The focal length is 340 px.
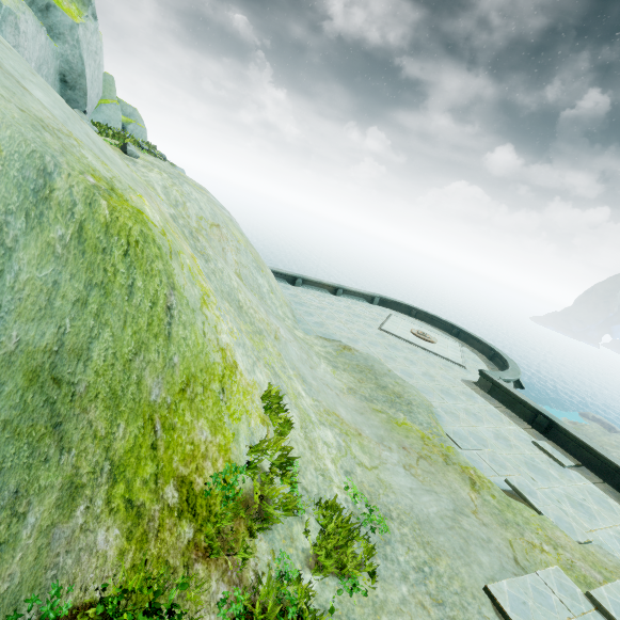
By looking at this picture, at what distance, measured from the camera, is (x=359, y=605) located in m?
5.29

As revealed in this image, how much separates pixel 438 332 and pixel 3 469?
27792mm

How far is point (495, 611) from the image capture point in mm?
6138

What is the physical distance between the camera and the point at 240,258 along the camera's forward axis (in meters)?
15.5

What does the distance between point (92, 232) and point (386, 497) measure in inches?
300

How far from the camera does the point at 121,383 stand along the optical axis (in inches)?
157

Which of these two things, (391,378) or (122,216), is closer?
(122,216)

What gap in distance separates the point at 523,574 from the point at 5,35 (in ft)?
64.7

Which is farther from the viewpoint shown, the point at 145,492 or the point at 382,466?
the point at 382,466

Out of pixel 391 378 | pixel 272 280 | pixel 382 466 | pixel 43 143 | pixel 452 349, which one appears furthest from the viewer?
pixel 452 349

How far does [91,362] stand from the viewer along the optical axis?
3.77 meters

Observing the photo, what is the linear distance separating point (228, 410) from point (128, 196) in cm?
339

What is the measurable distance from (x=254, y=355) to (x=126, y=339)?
3130 mm

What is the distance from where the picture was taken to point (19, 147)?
3.33m

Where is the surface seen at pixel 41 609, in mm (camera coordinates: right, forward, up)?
(-2423, 3138, -2698)

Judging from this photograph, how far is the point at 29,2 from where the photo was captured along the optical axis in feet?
40.4

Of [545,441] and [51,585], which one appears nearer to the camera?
[51,585]

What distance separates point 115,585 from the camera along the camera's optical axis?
3620 mm

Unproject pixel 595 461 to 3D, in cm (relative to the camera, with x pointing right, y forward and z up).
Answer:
(1145, 1398, -604)

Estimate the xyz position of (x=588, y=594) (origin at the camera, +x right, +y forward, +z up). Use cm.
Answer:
(553, 702, -564)

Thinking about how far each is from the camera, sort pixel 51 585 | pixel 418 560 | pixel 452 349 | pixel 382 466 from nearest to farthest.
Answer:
pixel 51 585, pixel 418 560, pixel 382 466, pixel 452 349

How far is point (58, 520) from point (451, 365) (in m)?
20.5

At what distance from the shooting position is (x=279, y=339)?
10.2 m
